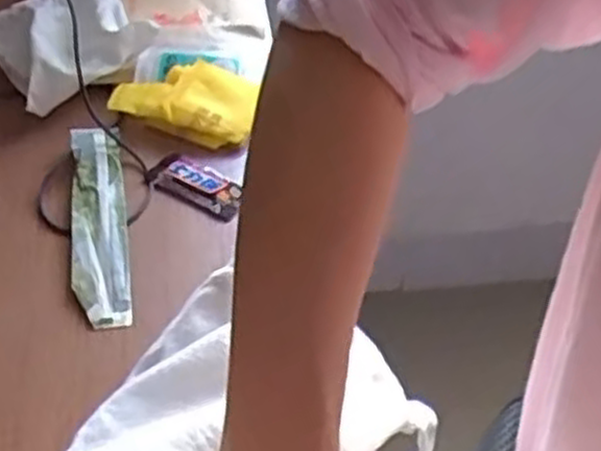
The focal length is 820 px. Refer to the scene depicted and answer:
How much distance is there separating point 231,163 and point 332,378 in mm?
420

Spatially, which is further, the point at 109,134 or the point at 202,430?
the point at 109,134

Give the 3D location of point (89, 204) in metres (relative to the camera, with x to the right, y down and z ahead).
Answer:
(-0.176, -0.018, 0.666)

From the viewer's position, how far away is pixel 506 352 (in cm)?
148.9

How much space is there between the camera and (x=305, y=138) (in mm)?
331

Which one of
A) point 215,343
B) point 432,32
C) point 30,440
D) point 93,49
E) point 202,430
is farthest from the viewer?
point 93,49

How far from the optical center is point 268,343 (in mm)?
322

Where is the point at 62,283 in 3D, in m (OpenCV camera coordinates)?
(-0.187, 0.046, 0.629)

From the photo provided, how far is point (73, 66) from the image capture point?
0.728 meters

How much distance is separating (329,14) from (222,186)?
395mm

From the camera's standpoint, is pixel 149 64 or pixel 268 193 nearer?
pixel 268 193

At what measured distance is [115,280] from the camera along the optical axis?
24.35 inches

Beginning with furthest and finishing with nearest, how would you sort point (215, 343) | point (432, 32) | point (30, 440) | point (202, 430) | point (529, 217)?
point (529, 217), point (30, 440), point (215, 343), point (202, 430), point (432, 32)

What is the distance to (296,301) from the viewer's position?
1.068 feet

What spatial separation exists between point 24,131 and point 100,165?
0.096 metres

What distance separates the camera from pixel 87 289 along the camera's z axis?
614 mm

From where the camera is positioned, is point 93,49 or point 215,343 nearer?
point 215,343

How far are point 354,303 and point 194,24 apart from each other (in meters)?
0.563

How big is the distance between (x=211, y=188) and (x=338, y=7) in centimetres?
40.6

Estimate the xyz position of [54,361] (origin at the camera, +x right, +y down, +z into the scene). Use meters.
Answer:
(-0.176, 0.097, 0.574)

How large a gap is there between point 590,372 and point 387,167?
0.105 m

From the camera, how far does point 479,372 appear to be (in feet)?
4.859

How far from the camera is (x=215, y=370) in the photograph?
1.279 ft
